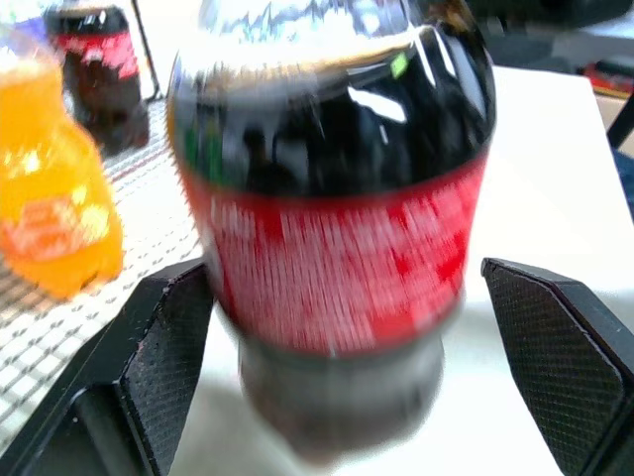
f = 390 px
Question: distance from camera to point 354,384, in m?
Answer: Somewhere near 0.076 meters.

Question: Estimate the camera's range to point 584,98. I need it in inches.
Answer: Roughly 20.5 inches.

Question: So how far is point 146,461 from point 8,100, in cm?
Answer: Approximately 17.5 centimeters.

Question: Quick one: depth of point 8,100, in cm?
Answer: Approximately 16.5 centimeters.

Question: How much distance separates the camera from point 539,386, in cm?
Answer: That's 7.6 centimeters.

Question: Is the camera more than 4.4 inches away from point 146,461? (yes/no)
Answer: No

